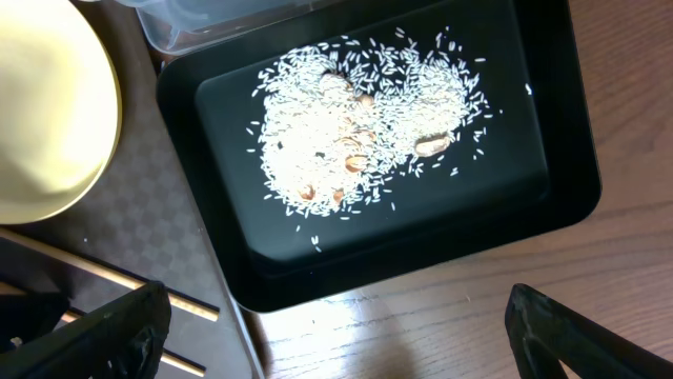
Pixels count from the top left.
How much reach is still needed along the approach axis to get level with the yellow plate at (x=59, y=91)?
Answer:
around 19.2 centimetres
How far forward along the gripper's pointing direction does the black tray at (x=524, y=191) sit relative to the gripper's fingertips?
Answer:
around 17.6 centimetres
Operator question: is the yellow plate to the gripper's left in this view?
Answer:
yep
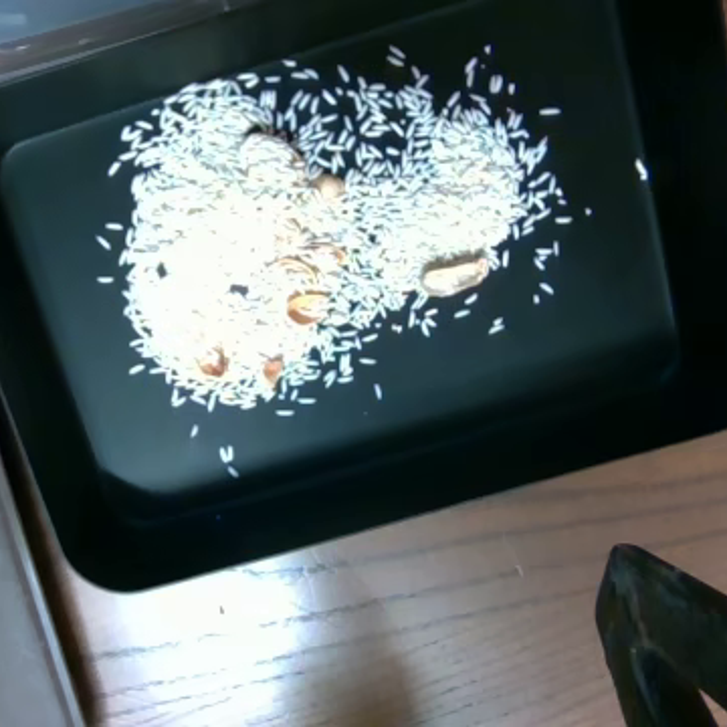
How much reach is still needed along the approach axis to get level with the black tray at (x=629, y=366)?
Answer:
around 17.6 centimetres
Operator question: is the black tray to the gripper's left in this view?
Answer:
nope
